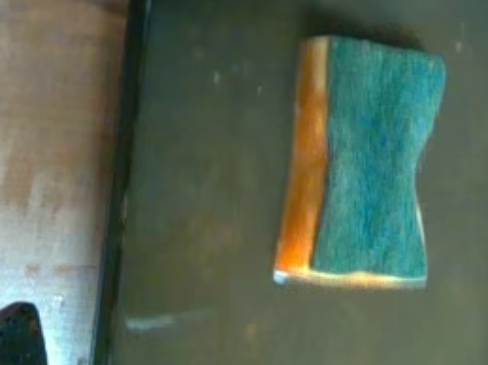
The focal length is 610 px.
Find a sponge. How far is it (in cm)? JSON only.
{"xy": [370, 164], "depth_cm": 22.7}
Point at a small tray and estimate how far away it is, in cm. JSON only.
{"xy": [146, 158], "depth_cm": 23.0}
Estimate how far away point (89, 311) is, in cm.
22.2
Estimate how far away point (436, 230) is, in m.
0.263
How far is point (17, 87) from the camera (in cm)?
22.2
